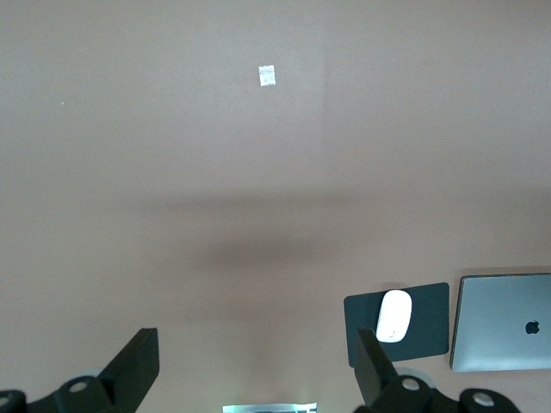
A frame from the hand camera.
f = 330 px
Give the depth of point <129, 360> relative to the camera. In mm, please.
About 122 mm.
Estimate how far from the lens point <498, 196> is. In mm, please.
Roughly 601 mm.
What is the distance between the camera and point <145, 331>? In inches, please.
Around 5.7 in.
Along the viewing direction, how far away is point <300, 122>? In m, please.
About 0.554 m from the camera.
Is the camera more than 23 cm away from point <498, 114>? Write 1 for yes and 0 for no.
1
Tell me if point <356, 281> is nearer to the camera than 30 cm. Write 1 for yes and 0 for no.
0
